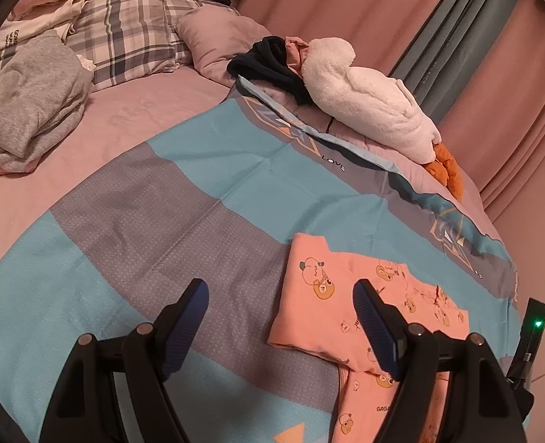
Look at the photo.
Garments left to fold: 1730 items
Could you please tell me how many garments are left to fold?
1730 items

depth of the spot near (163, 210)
about 238 mm

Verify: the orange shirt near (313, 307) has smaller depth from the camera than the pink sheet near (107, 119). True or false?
true

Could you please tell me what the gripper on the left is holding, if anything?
Nothing

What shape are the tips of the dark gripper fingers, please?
The fingertips are rounded.

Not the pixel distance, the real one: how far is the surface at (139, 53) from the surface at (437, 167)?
about 998 mm

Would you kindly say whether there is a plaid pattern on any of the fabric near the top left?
Yes, there is.

